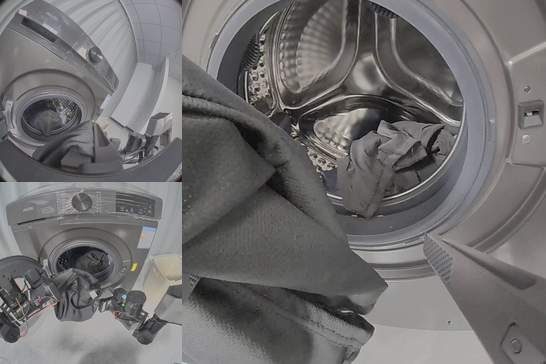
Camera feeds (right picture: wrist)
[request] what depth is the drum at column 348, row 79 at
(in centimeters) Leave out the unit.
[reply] 45.5
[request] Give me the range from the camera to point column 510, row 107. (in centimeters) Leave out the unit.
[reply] 16.5
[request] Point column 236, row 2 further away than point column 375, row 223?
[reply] No
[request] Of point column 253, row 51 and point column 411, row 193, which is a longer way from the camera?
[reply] point column 411, row 193
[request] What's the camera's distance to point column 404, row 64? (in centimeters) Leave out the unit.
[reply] 41.2
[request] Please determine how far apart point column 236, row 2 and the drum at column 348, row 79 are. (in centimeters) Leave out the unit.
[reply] 32.9
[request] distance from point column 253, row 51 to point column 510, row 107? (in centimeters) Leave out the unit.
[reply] 28.5
